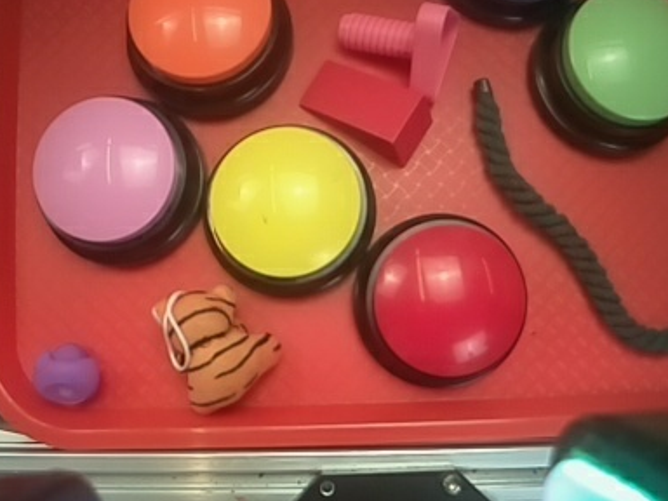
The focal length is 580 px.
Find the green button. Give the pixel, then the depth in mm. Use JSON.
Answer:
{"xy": [632, 53], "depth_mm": 267}

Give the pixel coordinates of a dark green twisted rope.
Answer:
(574, 268)

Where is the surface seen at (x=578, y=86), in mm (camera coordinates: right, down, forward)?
(115, -78, 272)

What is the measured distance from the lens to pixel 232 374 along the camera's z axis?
0.26 m

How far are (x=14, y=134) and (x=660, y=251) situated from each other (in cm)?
34.6

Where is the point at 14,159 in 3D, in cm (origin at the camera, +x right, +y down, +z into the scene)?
(-16.5, -4.8, 29.6)

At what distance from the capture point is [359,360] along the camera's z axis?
0.948 feet

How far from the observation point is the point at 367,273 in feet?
0.89

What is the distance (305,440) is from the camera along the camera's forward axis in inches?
10.81

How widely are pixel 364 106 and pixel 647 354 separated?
0.642 ft

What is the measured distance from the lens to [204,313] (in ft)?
0.88

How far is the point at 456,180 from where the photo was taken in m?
0.30

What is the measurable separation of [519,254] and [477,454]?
4.11 inches

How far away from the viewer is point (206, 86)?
0.28 m

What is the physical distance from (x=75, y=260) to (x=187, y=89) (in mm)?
103

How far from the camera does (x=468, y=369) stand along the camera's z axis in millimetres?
263
